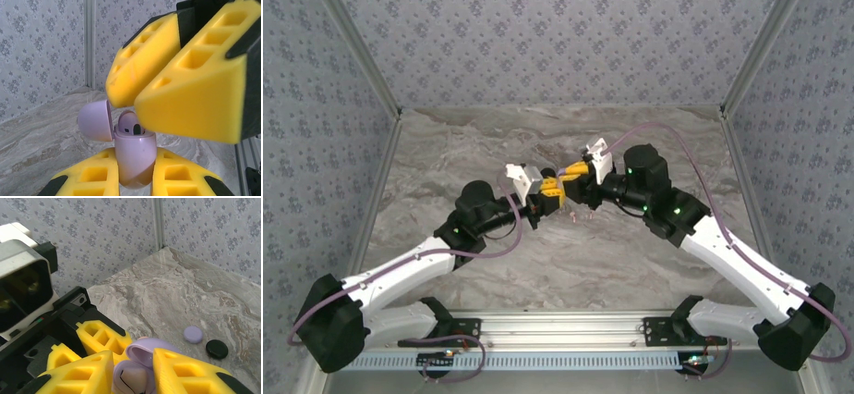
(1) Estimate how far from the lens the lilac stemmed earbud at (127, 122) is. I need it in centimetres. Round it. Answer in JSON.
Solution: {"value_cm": 8}
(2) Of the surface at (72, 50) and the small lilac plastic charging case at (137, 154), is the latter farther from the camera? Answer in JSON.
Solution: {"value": false}
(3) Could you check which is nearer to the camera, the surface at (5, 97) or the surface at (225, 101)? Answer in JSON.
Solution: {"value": "surface at (225, 101)"}
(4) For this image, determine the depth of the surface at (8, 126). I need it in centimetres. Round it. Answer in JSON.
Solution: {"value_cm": 52}
